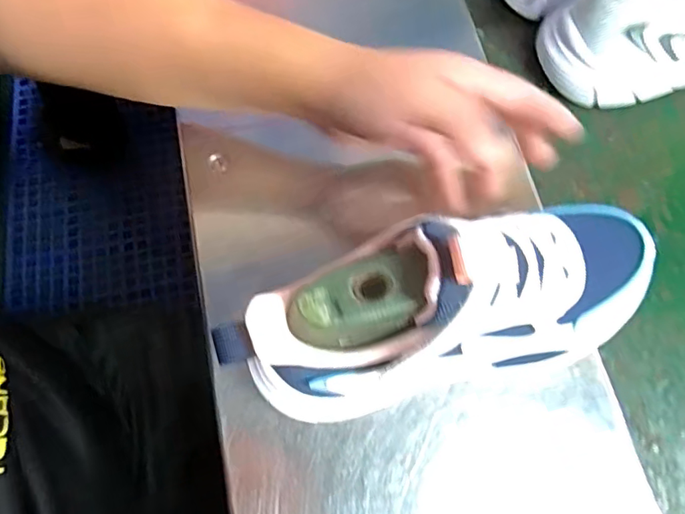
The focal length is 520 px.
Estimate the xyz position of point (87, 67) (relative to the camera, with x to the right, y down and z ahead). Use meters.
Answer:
(-0.140, -0.104, 0.285)

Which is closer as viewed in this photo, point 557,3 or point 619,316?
point 619,316

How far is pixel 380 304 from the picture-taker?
0.220 metres

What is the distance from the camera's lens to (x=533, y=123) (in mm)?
304

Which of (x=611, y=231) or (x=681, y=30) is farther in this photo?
(x=681, y=30)

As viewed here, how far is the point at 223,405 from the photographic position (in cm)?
31.3

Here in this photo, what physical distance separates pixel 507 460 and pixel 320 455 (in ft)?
0.368

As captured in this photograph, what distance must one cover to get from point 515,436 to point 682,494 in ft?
0.381

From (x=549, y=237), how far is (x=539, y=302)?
0.037 metres

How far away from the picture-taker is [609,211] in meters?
0.304

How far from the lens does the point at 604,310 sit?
0.953 ft

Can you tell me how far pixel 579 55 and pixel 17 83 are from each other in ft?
4.072

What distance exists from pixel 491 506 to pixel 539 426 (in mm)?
55

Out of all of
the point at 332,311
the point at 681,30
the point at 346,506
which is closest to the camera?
the point at 332,311

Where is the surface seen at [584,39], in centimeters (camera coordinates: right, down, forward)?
(17.8, -16.0, 38.0)

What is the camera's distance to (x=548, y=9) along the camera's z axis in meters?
0.427

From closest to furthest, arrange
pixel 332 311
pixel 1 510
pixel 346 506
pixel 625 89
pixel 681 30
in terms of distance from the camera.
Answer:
pixel 332 311, pixel 1 510, pixel 346 506, pixel 681 30, pixel 625 89

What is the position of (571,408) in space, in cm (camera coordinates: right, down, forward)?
(14.0, 9.3, 31.6)

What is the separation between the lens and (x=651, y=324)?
358 millimetres

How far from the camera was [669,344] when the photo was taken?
35.4cm

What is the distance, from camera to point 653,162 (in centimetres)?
40.0
